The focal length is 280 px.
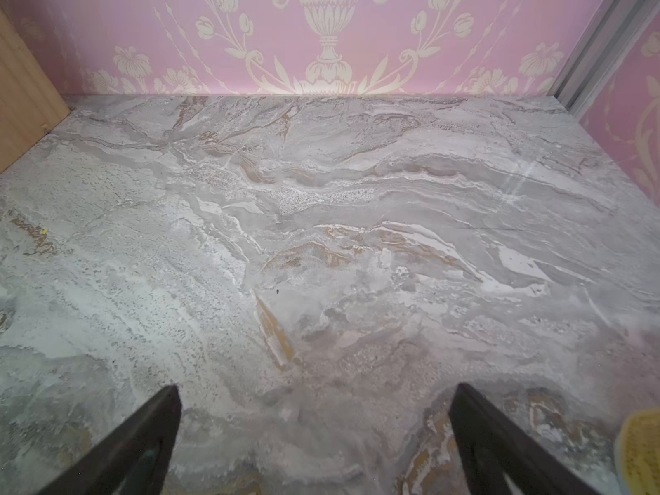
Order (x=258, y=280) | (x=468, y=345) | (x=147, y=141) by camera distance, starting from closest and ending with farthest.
(x=468, y=345), (x=258, y=280), (x=147, y=141)

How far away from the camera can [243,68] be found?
1.237 ft

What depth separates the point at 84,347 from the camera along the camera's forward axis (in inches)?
6.75

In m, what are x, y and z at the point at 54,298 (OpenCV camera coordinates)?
(-0.202, 0.035, 0.190)

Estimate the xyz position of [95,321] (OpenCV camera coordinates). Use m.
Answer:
(-0.162, 0.048, 0.181)

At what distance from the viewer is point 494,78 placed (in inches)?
15.46

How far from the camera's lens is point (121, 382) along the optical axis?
0.527 ft

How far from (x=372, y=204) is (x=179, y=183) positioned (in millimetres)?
188

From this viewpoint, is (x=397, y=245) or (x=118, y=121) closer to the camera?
(x=397, y=245)

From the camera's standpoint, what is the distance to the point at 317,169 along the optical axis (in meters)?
0.280

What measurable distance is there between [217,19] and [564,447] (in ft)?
1.584

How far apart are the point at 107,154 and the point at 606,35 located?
1.908 ft

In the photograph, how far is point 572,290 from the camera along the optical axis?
0.685 ft

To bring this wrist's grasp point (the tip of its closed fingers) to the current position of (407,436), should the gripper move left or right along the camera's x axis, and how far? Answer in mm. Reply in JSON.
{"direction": "right", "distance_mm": 47}

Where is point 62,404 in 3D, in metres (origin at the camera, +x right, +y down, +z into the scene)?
(-0.156, 0.085, 0.153)

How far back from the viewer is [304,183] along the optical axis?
0.268 metres

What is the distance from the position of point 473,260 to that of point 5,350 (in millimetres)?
330

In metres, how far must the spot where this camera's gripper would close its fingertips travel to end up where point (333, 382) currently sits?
0.076

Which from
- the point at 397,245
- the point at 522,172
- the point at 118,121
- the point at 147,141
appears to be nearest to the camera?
the point at 397,245

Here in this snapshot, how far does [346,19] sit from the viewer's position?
0.338 m

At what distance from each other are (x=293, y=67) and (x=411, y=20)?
6.13 inches

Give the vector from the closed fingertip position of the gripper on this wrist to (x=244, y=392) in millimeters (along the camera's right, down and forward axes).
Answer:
(-45, 30, 65)

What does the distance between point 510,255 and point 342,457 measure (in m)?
0.182

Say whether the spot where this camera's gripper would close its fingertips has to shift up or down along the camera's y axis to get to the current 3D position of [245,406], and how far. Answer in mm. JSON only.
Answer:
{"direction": "down", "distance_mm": 36}

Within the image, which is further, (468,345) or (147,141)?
(147,141)

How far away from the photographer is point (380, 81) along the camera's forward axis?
0.392 metres

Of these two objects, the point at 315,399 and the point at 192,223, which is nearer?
the point at 315,399
